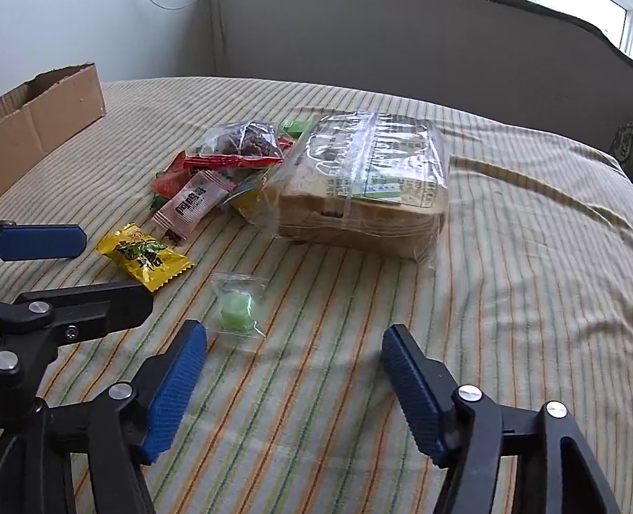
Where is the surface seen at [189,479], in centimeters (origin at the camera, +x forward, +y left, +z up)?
(8.5, 4.1, -7.7)

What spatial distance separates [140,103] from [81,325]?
320 millimetres

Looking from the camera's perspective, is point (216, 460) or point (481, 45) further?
point (481, 45)

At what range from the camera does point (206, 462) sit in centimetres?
9.1

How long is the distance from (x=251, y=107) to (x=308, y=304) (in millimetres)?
223

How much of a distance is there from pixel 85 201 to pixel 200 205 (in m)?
0.096

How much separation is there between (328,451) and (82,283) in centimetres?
13.9

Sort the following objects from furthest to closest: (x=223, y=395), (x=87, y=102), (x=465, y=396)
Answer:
(x=87, y=102)
(x=223, y=395)
(x=465, y=396)

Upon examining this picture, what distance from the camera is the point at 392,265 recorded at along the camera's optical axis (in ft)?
0.514

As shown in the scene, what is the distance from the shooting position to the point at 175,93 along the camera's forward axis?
0.313 metres

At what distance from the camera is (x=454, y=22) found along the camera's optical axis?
513 mm

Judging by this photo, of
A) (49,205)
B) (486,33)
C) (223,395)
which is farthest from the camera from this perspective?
(486,33)

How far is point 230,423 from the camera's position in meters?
0.102

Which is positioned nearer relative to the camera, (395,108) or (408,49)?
(395,108)

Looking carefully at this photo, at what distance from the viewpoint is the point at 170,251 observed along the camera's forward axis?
14.8cm

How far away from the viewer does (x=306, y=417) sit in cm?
10.6

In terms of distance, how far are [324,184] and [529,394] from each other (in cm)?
13.2

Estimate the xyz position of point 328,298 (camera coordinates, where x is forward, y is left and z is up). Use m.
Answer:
(0.142, -0.005, -0.018)

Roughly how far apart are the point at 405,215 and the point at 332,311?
5.2 centimetres

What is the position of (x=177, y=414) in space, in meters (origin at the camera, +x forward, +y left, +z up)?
(0.080, 0.039, -0.046)

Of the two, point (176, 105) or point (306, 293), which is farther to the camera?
point (176, 105)

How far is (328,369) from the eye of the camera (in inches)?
4.69

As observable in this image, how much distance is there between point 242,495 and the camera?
8.4 centimetres
